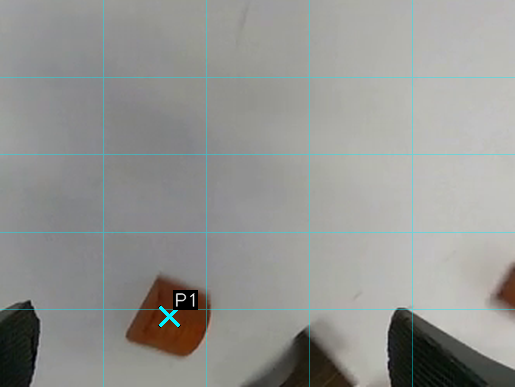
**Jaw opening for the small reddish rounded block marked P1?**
33 mm

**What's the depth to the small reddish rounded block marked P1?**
293 mm

